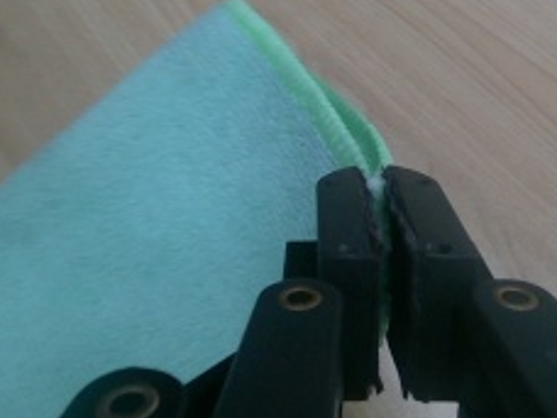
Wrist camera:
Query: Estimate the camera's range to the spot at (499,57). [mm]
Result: The spot at (499,57) sits about 183 mm away.
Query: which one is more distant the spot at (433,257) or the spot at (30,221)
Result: That's the spot at (30,221).
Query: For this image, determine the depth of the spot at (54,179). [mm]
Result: Looks like 179 mm.
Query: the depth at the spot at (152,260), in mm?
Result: That's 157 mm.
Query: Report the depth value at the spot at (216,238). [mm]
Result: Approximately 155 mm.
